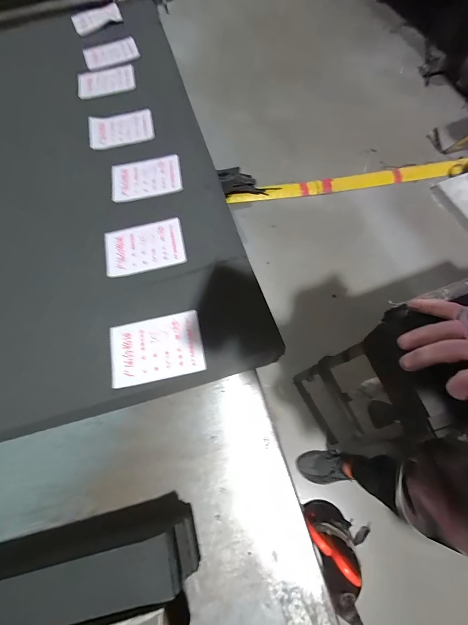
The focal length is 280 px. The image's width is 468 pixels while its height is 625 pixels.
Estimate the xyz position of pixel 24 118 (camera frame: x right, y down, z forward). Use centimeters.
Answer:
(-47.0, -43.3, 63.5)

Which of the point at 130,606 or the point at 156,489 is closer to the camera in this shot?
the point at 130,606

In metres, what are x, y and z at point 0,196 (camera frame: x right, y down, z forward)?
(-0.538, -0.267, 0.648)

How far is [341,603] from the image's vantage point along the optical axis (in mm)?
347

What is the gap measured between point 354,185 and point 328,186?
152 millimetres

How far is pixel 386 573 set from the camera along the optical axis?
3.417ft

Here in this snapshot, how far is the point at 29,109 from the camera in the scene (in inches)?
24.83

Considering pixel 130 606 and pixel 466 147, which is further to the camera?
pixel 466 147

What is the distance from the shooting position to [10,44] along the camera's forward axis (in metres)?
0.569

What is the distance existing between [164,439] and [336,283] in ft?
3.819

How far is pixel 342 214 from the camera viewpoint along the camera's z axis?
143.3cm

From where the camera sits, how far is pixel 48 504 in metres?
0.332

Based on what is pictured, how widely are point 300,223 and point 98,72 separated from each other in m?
1.033

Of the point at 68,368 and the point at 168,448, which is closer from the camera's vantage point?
the point at 168,448

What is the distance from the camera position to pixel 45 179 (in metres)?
0.692

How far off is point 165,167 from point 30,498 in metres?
0.485

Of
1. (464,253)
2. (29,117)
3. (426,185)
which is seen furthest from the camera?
(426,185)

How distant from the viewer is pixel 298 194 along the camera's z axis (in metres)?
1.542

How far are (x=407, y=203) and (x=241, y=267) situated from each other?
59.95 inches

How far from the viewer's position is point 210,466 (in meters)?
0.340

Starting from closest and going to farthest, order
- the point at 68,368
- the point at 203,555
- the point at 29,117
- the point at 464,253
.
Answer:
the point at 203,555
the point at 68,368
the point at 29,117
the point at 464,253

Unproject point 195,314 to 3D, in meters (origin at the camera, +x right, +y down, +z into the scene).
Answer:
(-0.047, 0.003, 0.349)

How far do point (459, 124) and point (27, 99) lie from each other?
2.190m
